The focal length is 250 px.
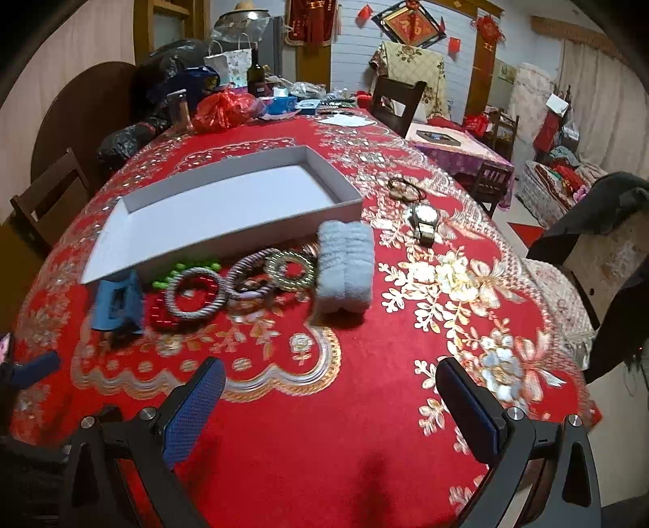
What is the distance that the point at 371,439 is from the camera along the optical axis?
14.2cm

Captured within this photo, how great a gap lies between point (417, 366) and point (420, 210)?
0.659 feet

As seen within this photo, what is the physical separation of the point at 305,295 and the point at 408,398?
0.396 ft

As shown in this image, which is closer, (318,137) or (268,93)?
(318,137)

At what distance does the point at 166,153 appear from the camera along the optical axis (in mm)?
532

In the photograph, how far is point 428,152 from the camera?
1.50 meters

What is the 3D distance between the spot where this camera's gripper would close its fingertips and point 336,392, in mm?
50

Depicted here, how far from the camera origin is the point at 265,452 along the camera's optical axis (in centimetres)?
13.5

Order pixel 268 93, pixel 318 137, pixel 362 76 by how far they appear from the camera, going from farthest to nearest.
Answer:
pixel 362 76, pixel 268 93, pixel 318 137

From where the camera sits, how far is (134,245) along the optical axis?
265 millimetres

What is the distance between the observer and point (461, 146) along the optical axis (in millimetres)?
1579

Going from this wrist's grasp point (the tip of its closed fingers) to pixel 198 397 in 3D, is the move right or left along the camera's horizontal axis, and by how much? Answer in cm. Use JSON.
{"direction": "left", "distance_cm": 5.2}

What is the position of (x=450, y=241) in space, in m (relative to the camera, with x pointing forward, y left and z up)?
(0.274, -0.151, 0.058)

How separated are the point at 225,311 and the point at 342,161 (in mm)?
352

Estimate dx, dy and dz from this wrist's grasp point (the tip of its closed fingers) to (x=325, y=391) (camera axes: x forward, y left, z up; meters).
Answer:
(0.035, 0.001, -0.035)

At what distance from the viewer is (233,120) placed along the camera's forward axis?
0.62 m

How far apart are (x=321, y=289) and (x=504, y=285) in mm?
208

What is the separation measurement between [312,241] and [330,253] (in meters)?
0.07

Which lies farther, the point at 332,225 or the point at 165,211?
the point at 165,211

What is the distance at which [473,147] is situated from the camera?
165.9cm

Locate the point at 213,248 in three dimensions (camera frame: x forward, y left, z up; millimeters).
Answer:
(228, 111, 40)

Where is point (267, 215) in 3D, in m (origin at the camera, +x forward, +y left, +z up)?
(0.294, 0.073, 0.091)

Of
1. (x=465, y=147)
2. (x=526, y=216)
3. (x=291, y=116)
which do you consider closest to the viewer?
(x=291, y=116)

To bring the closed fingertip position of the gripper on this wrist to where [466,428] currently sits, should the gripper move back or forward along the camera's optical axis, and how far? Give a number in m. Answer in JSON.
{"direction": "back", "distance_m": 0.056}

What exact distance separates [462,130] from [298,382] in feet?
10.10

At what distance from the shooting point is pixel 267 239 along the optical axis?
248mm

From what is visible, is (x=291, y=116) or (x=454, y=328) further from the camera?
(x=291, y=116)
